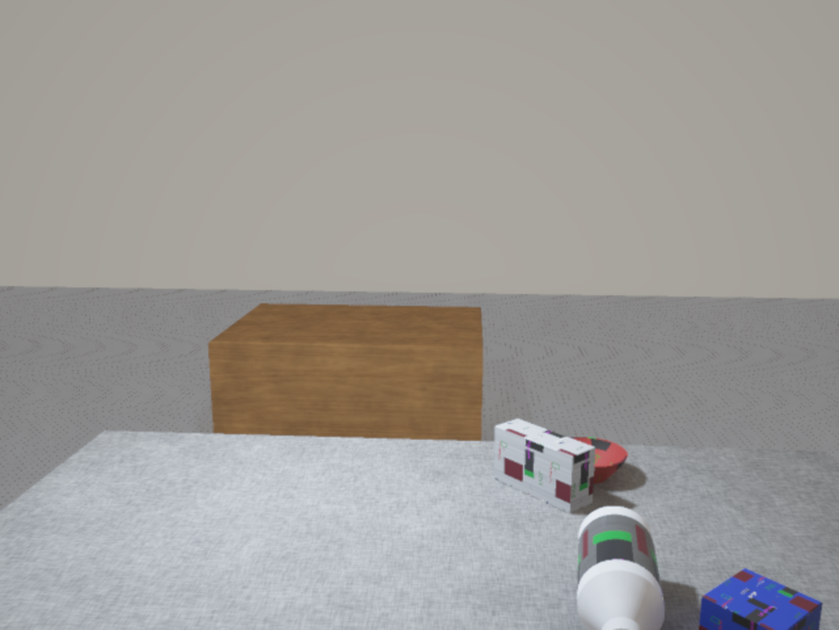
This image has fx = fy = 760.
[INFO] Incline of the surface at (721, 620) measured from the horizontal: 90 deg
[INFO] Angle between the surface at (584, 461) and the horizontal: 90 deg
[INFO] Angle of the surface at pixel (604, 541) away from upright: 68 deg
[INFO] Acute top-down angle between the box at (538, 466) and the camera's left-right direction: 50 deg
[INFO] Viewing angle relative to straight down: 77 deg
